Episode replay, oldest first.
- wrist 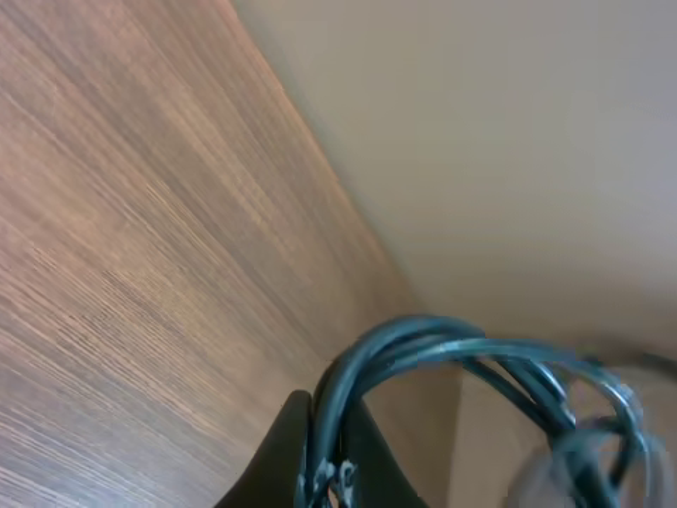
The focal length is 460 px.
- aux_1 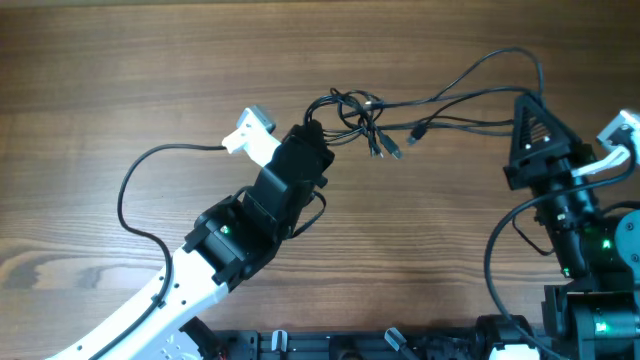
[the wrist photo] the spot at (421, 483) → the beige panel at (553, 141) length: 57.5 centimetres
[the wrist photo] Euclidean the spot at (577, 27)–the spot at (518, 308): 47.4 centimetres
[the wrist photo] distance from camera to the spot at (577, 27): 44.1 centimetres
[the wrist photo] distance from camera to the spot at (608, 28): 43.5 centimetres
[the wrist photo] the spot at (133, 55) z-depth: 38.3 centimetres
